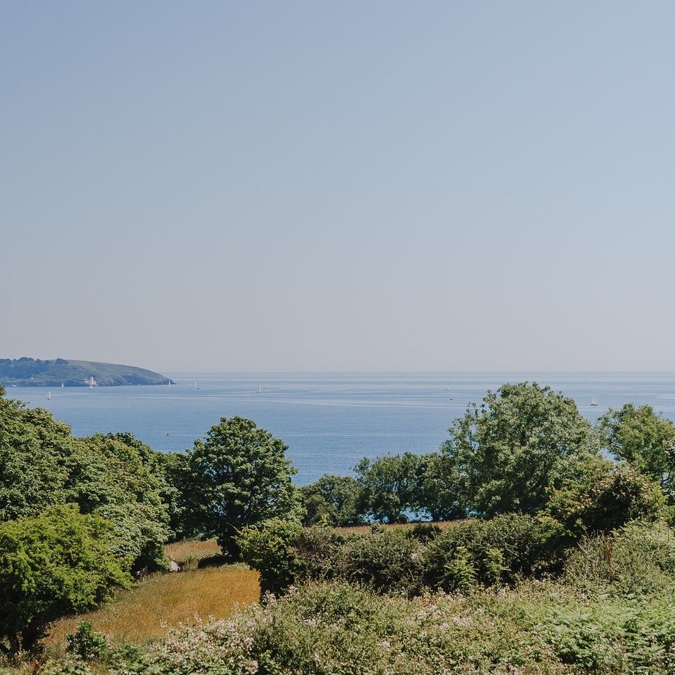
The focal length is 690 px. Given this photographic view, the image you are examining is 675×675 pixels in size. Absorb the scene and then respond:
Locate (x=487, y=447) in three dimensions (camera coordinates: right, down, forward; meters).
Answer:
(7.59, 5.56, 35.34)

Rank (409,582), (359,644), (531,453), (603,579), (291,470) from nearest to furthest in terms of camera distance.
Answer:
(359,644) < (603,579) < (409,582) < (531,453) < (291,470)

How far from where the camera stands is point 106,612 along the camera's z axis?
84.5ft

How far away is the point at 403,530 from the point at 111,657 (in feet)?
49.3

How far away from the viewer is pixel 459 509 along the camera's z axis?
199 ft

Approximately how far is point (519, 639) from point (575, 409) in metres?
28.3

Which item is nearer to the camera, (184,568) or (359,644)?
(359,644)

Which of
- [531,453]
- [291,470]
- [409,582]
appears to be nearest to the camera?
[409,582]

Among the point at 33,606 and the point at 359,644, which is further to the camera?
the point at 33,606

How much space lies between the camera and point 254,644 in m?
11.1

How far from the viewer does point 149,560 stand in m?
37.5

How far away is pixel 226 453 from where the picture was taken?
40885 millimetres

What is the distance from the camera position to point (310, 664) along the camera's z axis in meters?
10.6

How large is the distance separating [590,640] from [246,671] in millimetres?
5625

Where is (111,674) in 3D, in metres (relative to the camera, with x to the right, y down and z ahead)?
(-3.05, 4.54, 9.43)

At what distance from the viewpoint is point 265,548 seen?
20589 millimetres

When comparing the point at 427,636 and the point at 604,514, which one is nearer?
the point at 427,636

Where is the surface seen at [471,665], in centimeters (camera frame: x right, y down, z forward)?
(201, 494, 1063)

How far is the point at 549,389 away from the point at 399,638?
28341 mm

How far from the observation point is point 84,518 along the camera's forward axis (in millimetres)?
21092

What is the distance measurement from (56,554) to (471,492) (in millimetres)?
23221

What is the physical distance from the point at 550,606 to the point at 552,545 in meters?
7.30

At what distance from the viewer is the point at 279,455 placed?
137 feet
